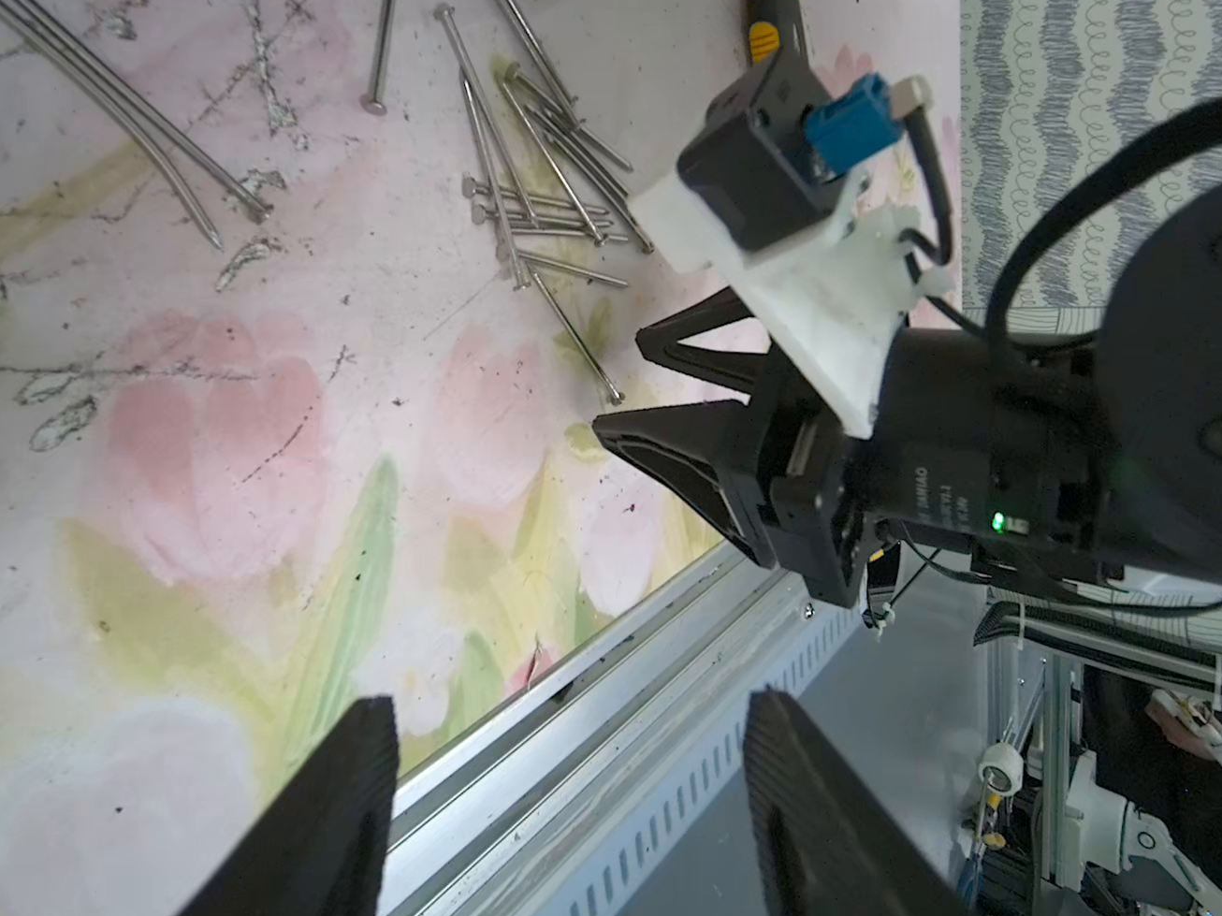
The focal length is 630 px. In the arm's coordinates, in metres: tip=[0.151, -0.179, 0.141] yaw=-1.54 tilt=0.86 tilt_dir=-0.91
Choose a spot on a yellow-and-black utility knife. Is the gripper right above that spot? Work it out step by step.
Yellow-and-black utility knife: pixel (767, 2)
Where the gripper would land: (278, 553)
Gap right in the image ≈ 0.231 m
Gap up in the image ≈ 0.228 m
Image right, in the arm's axes = (cos(yaw), sin(yaw)) = (cos(-1.54), sin(-1.54)) = (0.031, -1.000)
Image up, in the arm's axes = (-sin(yaw), cos(yaw)) = (1.000, 0.031)
Move = gap right × image right + gap up × image up = 0.231 × (0.031, -1.000) + 0.228 × (1.000, 0.031) = (0.235, -0.224) m
Target = tip + move = (0.151, -0.179) + (0.235, -0.224) = (0.386, -0.403) m
Length of the move = √(0.235² + (-0.224)²) = 0.325 m
Lined up (within 0.02 m)? 0.325 ≥ 0.02, so no
